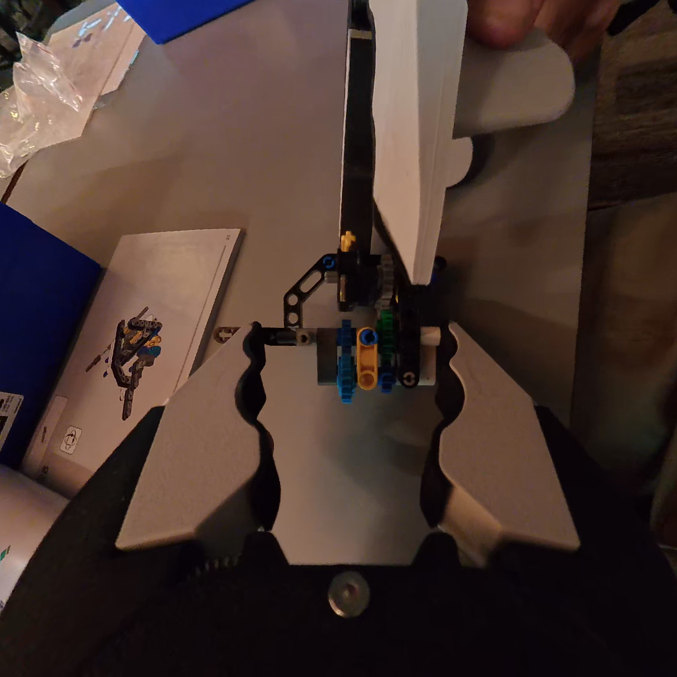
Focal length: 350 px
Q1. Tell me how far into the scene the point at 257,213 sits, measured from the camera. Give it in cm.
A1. 23.6

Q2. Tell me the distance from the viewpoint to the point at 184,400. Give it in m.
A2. 0.092

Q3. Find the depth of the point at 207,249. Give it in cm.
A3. 24.1

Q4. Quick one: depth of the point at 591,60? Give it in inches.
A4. 6.6

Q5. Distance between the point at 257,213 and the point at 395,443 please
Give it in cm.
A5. 17.3

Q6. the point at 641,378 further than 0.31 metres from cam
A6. no

